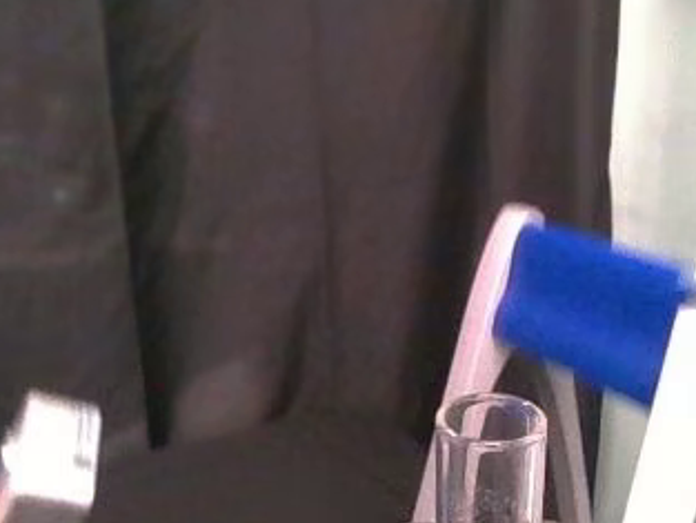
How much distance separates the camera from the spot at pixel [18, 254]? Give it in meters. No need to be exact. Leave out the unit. 0.71
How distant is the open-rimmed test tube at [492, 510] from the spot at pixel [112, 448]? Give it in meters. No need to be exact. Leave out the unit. 0.71
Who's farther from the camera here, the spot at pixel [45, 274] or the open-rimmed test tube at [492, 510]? spot at pixel [45, 274]
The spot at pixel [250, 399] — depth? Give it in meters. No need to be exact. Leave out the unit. 0.86
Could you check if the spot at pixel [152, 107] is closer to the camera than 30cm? no
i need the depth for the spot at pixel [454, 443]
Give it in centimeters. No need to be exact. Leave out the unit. 14
